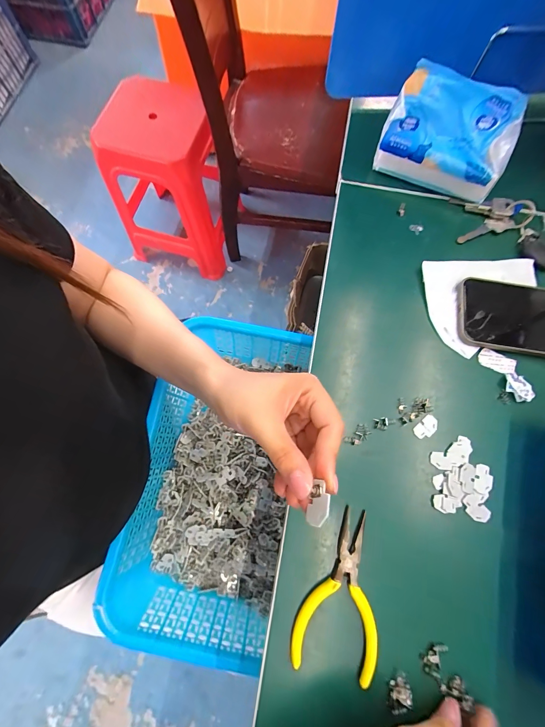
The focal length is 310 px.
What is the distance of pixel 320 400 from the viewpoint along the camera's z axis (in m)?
0.217

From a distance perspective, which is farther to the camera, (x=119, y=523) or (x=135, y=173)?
(x=135, y=173)

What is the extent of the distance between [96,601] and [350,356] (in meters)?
0.359

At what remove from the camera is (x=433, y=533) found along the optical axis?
0.275m

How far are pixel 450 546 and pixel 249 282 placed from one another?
3.336ft

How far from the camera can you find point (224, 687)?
79.6 centimetres

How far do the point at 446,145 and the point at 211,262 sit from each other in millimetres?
854

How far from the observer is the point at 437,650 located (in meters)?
0.249

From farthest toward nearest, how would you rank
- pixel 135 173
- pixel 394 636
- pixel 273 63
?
pixel 273 63, pixel 135 173, pixel 394 636

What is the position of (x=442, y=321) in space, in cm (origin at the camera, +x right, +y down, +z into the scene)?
(18.5, -4.5, 33.4)

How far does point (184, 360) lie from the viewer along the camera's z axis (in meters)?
0.266

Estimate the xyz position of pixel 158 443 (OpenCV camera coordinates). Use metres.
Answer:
(-0.139, 0.097, 0.373)

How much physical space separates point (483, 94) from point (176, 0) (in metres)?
0.518

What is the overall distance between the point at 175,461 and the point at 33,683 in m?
0.935

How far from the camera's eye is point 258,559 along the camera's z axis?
380 mm

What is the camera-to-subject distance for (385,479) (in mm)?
289

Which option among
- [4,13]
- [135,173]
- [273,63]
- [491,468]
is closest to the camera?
[491,468]

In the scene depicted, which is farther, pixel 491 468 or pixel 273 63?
pixel 273 63

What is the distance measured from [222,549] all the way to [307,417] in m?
0.254

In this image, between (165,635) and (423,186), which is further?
(423,186)

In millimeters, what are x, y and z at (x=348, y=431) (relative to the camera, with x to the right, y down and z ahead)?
(74, 66, 299)

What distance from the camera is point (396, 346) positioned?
1.087 feet

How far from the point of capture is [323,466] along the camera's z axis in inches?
7.67
